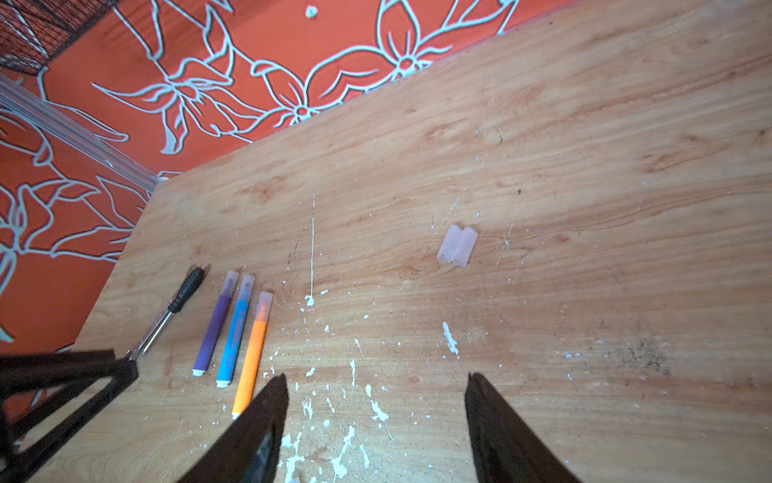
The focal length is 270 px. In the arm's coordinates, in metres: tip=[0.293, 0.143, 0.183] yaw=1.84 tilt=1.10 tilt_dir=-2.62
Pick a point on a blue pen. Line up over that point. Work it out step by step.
Blue pen: at (247, 280)
Spot straight below the gripper: (465, 407)
Gap right in the image ≈ -0.277 m
Gap up in the image ≈ 0.152 m
Image right, in the arm's axes = (cos(yaw), sin(yaw)) = (cos(1.84), sin(1.84)) = (-0.266, 0.964)
Image up, in the arm's axes = (-sin(yaw), cos(yaw)) = (-0.964, -0.266)
Move = gap right × image right + gap up × image up = -0.277 × (-0.266, 0.964) + 0.152 × (-0.964, -0.266) = (-0.073, -0.307) m
Goal = tip + move = (0.293, 0.143) + (-0.073, -0.307) = (0.220, -0.164) m
Distance to move = √((-0.073)² + (-0.307)²) = 0.316 m
Lined up already (within 0.02 m)? 0.316 ≥ 0.02, so no
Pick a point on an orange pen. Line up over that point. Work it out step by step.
Orange pen: at (245, 391)
Spot straight below the gripper: (465, 407)
Gap right in the image ≈ -0.243 m
Gap up in the image ≈ 0.019 m
Image right, in the arm's axes = (cos(yaw), sin(yaw)) = (cos(1.84), sin(1.84)) = (-0.266, 0.964)
Image up, in the arm's axes = (-sin(yaw), cos(yaw)) = (-0.964, -0.266)
Move = gap right × image right + gap up × image up = -0.243 × (-0.266, 0.964) + 0.019 × (-0.964, -0.266) = (0.046, -0.239) m
Goal = tip + move = (0.293, 0.143) + (0.046, -0.239) = (0.339, -0.096) m
Distance to move = √(0.046² + (-0.239)²) = 0.243 m
Lined up already (within 0.02 m)? 0.243 ≥ 0.02, so no
